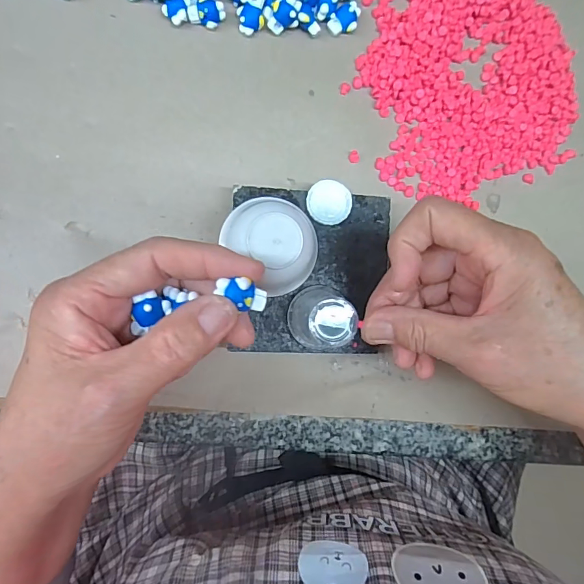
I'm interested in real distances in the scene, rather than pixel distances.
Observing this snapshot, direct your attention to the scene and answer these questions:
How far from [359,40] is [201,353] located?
23.3 cm

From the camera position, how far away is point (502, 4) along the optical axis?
28.7 cm

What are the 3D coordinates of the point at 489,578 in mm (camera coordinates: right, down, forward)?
(92, 133, 195)

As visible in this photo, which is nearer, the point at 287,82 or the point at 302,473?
the point at 287,82

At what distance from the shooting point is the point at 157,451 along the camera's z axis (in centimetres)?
32.0

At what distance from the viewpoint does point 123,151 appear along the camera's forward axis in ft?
0.837

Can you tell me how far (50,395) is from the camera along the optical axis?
155mm

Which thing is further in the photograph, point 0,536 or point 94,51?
point 94,51

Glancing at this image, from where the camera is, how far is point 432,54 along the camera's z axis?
275 millimetres

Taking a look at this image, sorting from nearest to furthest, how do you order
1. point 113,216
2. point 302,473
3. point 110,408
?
point 110,408 → point 113,216 → point 302,473

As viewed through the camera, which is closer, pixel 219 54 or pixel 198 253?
pixel 198 253

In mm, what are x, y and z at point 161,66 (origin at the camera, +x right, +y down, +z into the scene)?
(-81, -139, 261)

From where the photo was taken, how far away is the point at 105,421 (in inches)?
5.95

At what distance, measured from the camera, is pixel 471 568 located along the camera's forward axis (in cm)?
19.9

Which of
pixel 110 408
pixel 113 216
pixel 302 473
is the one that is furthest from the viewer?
pixel 302 473

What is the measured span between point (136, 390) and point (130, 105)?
0.616ft

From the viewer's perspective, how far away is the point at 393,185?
0.280 m

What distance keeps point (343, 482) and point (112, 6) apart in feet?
1.087

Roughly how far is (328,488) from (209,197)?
203mm

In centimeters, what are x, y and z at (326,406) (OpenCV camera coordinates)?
(2.2, 7.5, 27.7)

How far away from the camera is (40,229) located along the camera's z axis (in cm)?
24.6

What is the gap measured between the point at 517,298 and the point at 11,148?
0.926 ft
